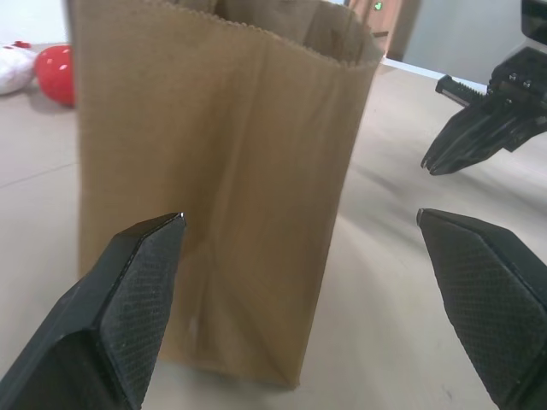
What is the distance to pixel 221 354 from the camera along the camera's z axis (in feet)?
0.48

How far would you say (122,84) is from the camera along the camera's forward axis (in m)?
0.10

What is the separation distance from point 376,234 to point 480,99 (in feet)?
0.38

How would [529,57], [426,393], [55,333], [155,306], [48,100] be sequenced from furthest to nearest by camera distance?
1. [48,100]
2. [529,57]
3. [426,393]
4. [155,306]
5. [55,333]

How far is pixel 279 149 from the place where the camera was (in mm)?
109

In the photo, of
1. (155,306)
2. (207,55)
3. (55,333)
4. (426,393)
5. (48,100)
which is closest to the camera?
(55,333)

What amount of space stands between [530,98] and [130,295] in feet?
0.81

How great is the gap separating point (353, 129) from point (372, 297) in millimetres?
132

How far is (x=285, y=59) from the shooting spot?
0.10 m

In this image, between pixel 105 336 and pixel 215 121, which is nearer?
pixel 105 336

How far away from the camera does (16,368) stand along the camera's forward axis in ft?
0.17

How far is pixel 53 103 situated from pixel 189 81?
0.35m

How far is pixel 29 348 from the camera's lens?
2.12 inches

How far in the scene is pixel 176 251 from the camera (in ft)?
0.29

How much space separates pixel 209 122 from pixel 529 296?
0.09 m

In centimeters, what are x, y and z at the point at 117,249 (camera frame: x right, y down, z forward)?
(-3.3, 0.9, 7.1)

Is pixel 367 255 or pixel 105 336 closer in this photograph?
pixel 105 336

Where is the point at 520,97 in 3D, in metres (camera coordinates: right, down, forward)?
(0.155, -0.067, 0.210)

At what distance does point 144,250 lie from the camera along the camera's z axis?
0.07 m

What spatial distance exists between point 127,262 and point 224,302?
0.08 m

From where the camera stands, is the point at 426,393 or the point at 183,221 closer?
the point at 183,221

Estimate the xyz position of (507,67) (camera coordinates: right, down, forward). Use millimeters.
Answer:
(148, -88, 212)

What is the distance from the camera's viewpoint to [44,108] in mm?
356
